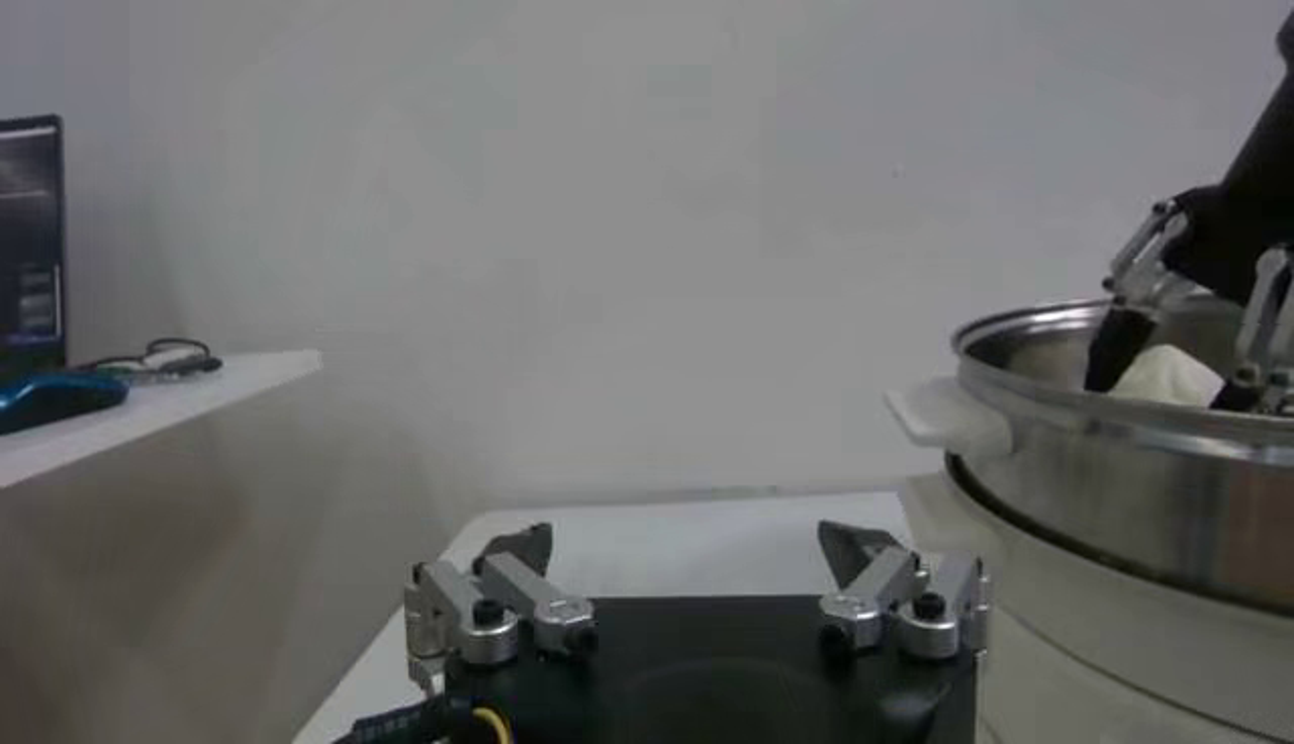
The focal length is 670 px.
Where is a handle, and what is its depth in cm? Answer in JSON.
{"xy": [951, 421], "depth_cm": 32.1}
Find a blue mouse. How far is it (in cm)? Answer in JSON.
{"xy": [51, 397], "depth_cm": 43.1}
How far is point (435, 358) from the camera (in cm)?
74.0
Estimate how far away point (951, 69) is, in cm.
61.7
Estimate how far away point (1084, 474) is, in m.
0.269
